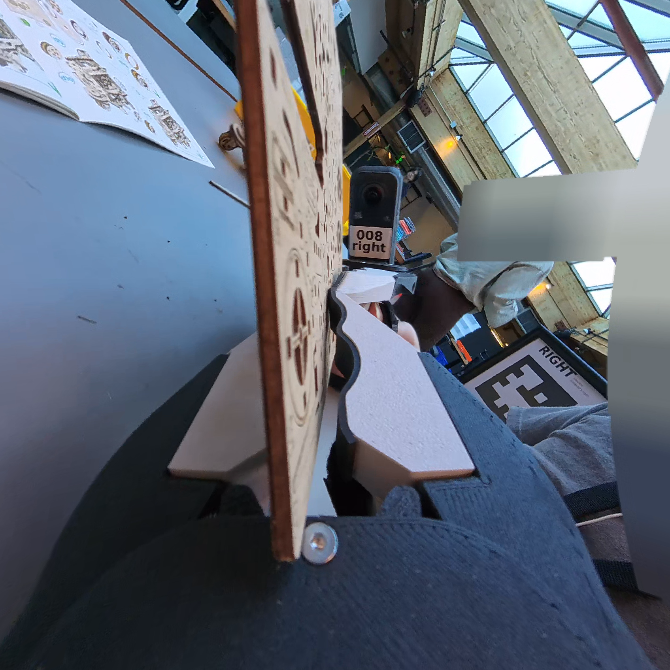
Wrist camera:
Find the depth of the spot at (36,488). Report lengths in millimeters. Answer in JSON.
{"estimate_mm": 88}
Please report the distance between the lens and the spot at (15,491). Report lengths in millimeters. Answer in JSON.
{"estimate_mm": 85}
Estimate depth: the spot at (387,400). Report lengths in millimeters. Answer in JSON.
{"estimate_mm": 81}
Estimate the extra distance from the camera to the spot at (576,29) compared with the spot at (507,553). Report lengths in millimeters. Answer in JSON.
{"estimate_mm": 4207}
Depth check: which is nearer the camera, the spot at (299,53) or the spot at (506,300)? Answer in JSON.
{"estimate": "spot at (299,53)"}
Not the pixel distance, the real one: how far is the spot at (15,491) from the spot at (507,553) in millimeters? Answer in JSON.
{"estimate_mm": 117}
how far is it the spot at (576,29) to the spot at (387,400)
Report lengths in millimeters. Answer in JSON.
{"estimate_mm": 6805}
